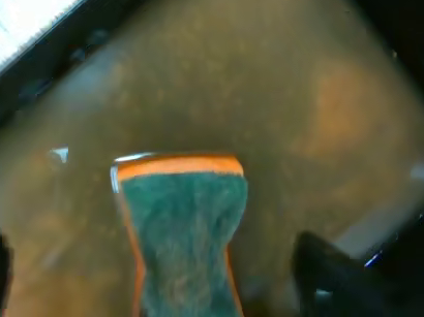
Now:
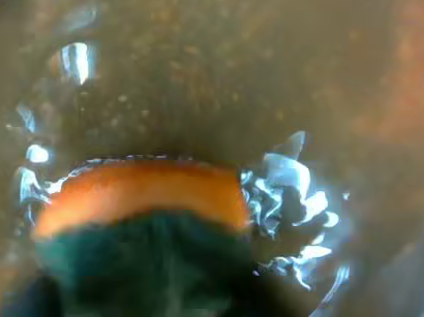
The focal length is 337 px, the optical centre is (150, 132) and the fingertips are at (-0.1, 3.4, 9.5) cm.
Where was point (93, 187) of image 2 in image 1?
[145, 165]
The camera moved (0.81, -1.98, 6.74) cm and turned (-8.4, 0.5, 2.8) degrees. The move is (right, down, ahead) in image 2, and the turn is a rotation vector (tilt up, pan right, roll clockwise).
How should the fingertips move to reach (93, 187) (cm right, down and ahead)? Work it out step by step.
Match in image 1: (145, 165)
Lens distortion: small
Corrected for the turn = (145, 165) rotated by (8.4, -0.5, -2.8) degrees = (142, 116)
Parallax in y = 116 - 187 = -71 px
Pixels from centre = 116 - 132 = -16 px
Depth = (focal length · move down - pixels from centre · move ahead) / parallax = (337 · (-1.98) - (-16) · 6.74) / (-71) = (-667.26 - (-107.84)) / (-71) = -559.42 / (-71) = 7.9 cm
Right of the camera = (x - centre x) · depth / focal length = (93 - 150) · 7.9 / 337 = -1.3 cm
Down from the camera = (y - centre y) · depth / focal length = (187 - 132) · 7.9 / 337 = 1.3 cm
Offset = (right, down, depth) - fingertips = (-1.3, 1.3, 7.9) - (-0.1, 3.4, 9.5) = (-1.2, -2.1, -1.6) cm
Between the fingers? no
